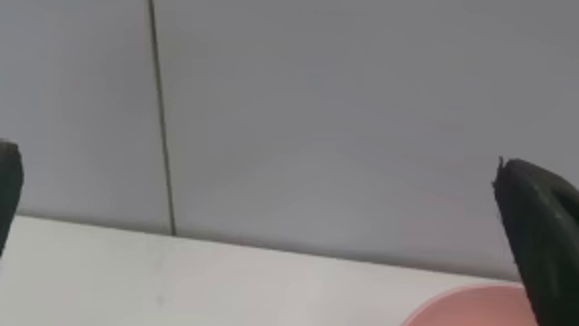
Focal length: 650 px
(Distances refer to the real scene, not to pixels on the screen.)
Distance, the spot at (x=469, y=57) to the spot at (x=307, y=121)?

97 millimetres.

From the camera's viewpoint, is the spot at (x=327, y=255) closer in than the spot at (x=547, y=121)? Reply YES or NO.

NO.

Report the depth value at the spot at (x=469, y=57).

358 millimetres.

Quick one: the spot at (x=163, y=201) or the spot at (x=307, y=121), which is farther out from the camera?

The spot at (x=163, y=201).

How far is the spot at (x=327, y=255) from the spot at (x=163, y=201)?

126 millimetres.

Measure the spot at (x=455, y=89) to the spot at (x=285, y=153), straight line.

109 millimetres.

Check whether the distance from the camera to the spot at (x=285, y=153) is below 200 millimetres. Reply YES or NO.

NO.

